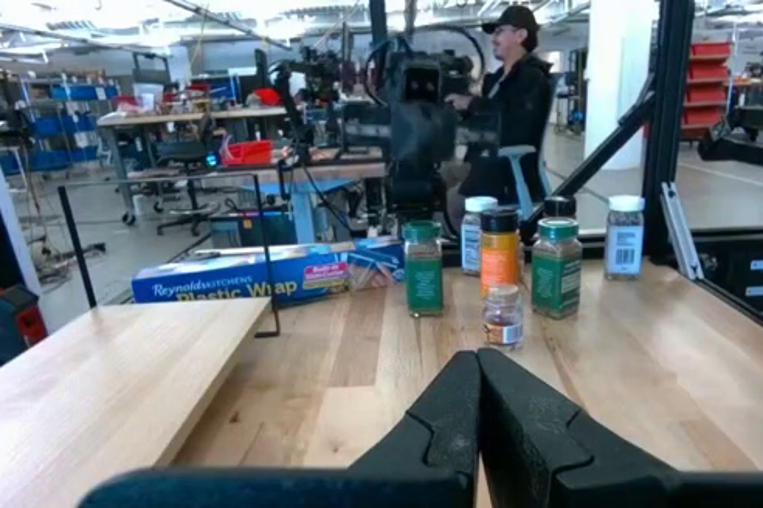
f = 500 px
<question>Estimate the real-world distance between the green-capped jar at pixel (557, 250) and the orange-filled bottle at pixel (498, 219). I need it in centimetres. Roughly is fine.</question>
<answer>Just about 8 centimetres.</answer>
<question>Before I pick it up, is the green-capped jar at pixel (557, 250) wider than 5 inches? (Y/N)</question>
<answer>N</answer>
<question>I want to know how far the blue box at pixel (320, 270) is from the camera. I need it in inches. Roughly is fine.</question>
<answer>Somewhere near 26 inches.</answer>
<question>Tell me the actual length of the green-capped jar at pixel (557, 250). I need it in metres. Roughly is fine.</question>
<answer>About 0.11 metres.</answer>
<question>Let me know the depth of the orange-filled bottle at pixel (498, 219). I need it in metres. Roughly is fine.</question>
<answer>About 0.59 metres.</answer>
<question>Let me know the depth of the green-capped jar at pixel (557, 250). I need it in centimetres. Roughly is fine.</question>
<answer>The camera is 56 centimetres from the green-capped jar at pixel (557, 250).</answer>
